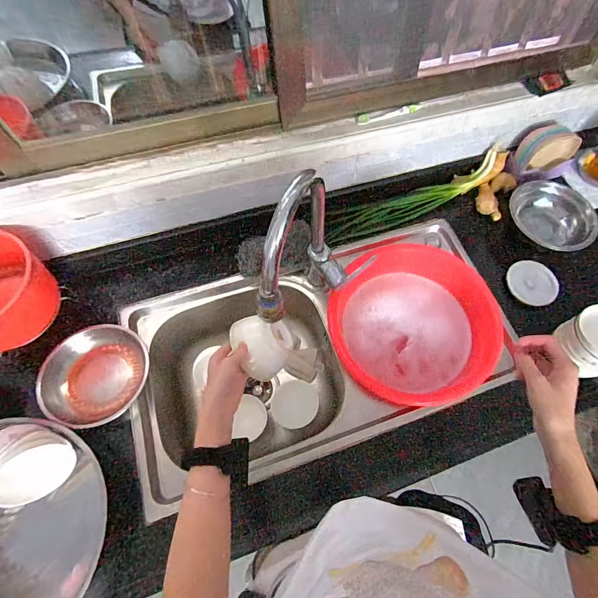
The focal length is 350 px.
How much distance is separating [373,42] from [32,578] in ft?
3.57

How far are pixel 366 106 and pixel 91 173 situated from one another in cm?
51.7

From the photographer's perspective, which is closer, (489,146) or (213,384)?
(213,384)

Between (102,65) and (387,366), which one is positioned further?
(102,65)

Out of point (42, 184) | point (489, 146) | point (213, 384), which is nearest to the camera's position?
point (213, 384)

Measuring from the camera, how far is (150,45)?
909mm

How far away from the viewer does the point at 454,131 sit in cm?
75.1

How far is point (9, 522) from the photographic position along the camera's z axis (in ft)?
2.12

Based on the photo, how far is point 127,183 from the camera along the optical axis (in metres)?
0.65

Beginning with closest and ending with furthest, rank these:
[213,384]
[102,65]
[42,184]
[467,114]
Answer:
[213,384] < [42,184] < [467,114] < [102,65]

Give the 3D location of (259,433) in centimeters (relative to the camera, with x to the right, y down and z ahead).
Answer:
(-8.2, 29.6, 77.8)

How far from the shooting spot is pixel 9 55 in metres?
0.99

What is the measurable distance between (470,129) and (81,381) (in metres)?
0.94

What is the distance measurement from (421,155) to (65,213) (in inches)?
28.05

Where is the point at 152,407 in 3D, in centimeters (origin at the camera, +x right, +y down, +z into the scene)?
(-26.8, 20.4, 68.4)

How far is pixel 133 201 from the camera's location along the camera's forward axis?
2.215 ft

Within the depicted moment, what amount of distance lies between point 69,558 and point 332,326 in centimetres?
56.4

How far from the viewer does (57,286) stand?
696 mm

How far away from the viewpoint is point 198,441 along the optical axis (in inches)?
17.72

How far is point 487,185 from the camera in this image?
834 millimetres

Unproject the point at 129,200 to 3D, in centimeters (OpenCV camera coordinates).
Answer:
(-29.9, -17.6, 67.1)

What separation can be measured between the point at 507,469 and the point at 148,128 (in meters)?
1.53

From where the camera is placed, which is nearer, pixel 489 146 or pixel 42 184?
pixel 42 184
